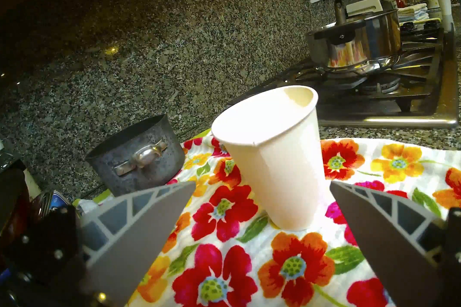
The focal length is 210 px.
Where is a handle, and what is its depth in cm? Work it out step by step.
Pixel: (151, 152)
Edge pixels: (116, 173), (166, 143)
Span in the image = √((166 - 116)² + (173 - 143)²) = 58 px
True span ≈ 8.6 cm
Distance from the camera = focal length · true span / span in the image = 210 · 8.6 / 58 = 31.1 cm
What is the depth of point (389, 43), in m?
0.312
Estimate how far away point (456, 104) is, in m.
0.251
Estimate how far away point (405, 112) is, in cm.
27.5
